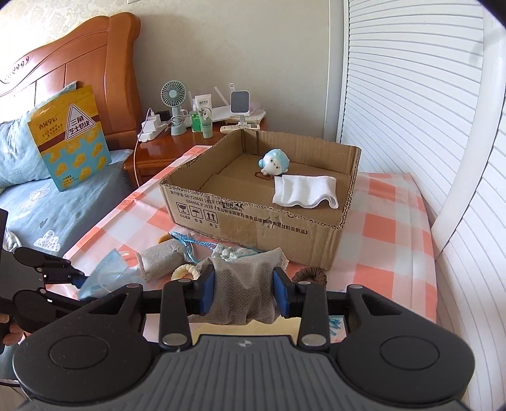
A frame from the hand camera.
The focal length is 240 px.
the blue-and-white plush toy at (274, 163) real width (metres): 0.052
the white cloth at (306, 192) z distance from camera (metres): 0.367
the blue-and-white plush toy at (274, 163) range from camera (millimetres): 399
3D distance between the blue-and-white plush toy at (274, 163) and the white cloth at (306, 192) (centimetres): 7.7
